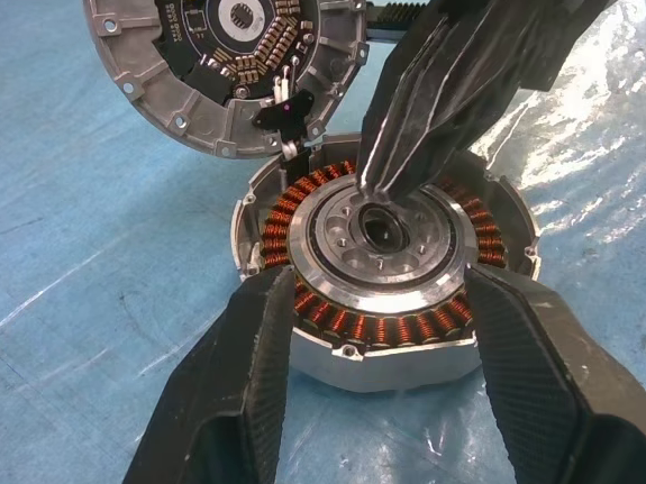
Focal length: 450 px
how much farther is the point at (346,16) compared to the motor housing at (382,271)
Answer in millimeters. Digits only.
27
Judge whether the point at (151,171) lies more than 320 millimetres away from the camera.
no
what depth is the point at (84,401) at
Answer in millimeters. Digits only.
133
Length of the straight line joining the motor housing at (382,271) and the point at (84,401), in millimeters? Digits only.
98
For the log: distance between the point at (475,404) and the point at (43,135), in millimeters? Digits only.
230
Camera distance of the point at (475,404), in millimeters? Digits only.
134
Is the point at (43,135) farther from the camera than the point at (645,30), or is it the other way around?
point at (645,30)
